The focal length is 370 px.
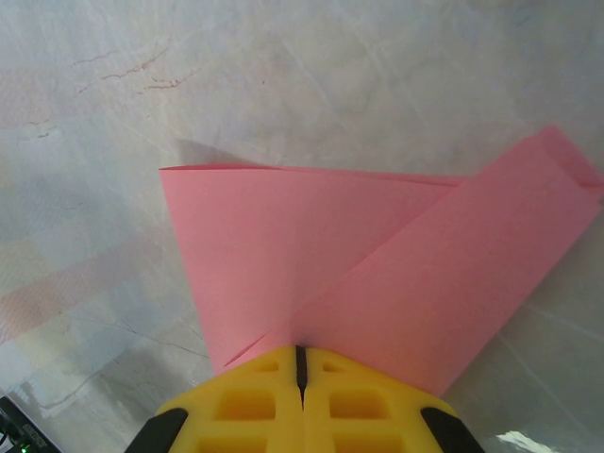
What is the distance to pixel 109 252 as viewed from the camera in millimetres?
134

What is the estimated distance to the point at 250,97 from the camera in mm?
72

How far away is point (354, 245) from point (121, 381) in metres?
0.168

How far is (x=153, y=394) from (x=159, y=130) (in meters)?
0.128

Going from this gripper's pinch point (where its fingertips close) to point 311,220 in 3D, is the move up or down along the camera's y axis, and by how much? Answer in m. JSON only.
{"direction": "up", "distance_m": 0.037}

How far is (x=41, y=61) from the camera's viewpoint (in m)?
0.110

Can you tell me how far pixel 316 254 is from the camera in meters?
0.076

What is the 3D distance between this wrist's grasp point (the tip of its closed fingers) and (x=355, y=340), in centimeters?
2.1

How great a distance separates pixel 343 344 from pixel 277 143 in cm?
4.5

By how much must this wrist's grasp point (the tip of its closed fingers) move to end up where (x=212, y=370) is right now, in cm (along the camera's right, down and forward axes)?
(-3.0, 1.3, 3.2)

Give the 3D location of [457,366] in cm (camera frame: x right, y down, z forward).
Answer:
(2.9, 2.6, 6.8)

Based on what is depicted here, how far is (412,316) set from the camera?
0.068 meters

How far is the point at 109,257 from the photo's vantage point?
0.135 m

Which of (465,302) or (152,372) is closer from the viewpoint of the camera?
(465,302)

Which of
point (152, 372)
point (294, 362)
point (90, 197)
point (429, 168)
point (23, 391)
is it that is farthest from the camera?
point (23, 391)

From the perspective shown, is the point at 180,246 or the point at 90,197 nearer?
the point at 180,246

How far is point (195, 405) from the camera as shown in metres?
0.065

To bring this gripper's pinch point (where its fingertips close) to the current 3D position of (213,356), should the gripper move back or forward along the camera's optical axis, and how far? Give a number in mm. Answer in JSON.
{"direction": "forward", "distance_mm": 24}

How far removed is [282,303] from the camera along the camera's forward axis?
8.7 centimetres

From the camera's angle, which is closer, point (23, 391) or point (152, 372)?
point (152, 372)

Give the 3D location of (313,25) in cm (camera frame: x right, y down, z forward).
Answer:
(0.3, -3.3, 5.9)

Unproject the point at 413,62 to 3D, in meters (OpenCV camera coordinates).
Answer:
(0.017, -0.024, 0.053)

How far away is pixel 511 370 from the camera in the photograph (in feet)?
0.209

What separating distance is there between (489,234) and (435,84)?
0.024m

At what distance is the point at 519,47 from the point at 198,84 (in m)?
0.059

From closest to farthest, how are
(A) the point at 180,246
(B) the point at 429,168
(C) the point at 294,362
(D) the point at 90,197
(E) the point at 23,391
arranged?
1. (B) the point at 429,168
2. (C) the point at 294,362
3. (A) the point at 180,246
4. (D) the point at 90,197
5. (E) the point at 23,391

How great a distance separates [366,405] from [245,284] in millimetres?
39
